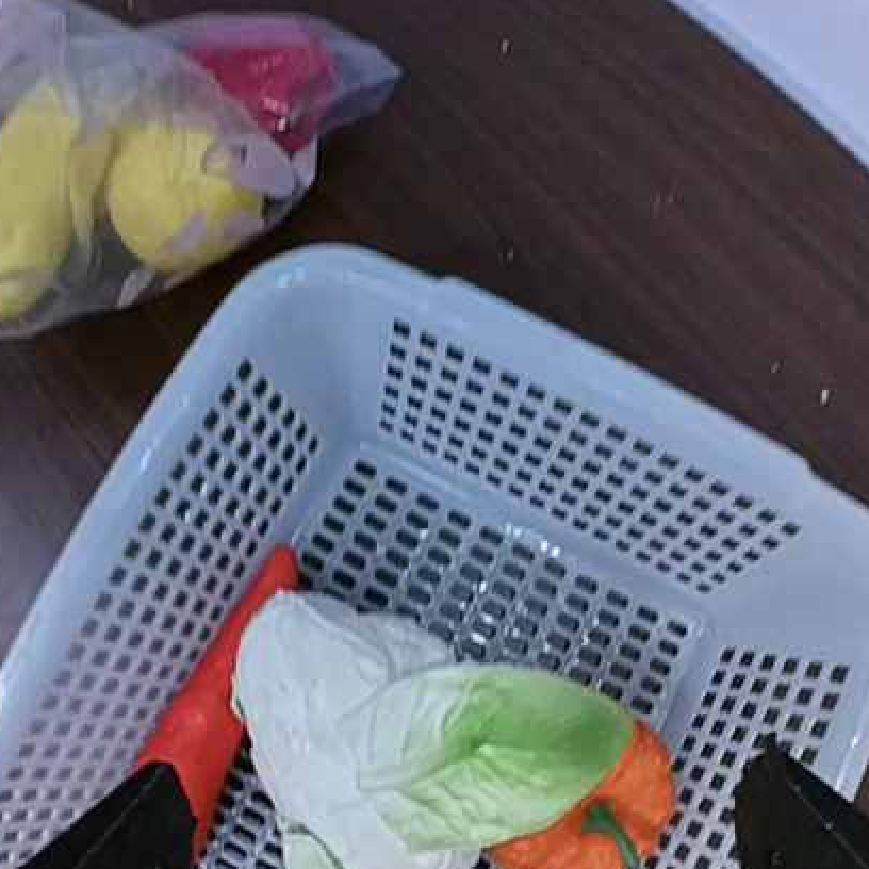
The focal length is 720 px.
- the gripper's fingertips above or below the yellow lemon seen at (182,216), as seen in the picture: Below
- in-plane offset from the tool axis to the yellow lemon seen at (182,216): Left by 4.6 in, then up by 2.1 in
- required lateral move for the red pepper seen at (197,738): Left
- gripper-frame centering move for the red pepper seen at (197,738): Left by 4.1 in, then down by 5.0 in
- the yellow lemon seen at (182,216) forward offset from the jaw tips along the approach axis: 9.1 in
